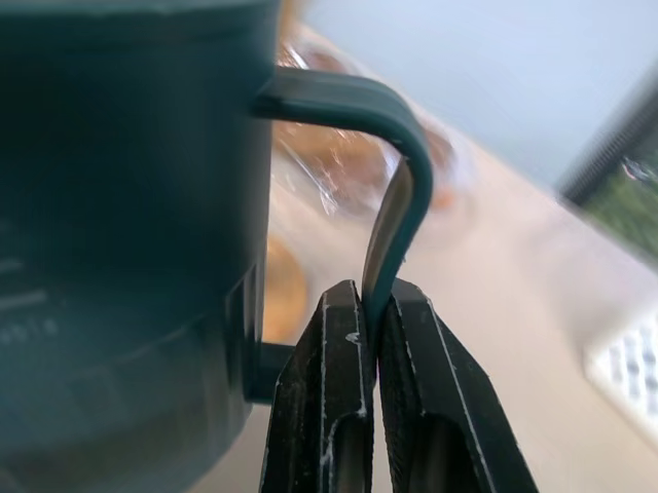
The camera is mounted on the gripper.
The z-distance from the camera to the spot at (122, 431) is 8cm.
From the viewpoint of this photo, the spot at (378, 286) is 8cm away.
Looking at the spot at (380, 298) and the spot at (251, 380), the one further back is the spot at (251, 380).
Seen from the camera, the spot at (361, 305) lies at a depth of 8cm.
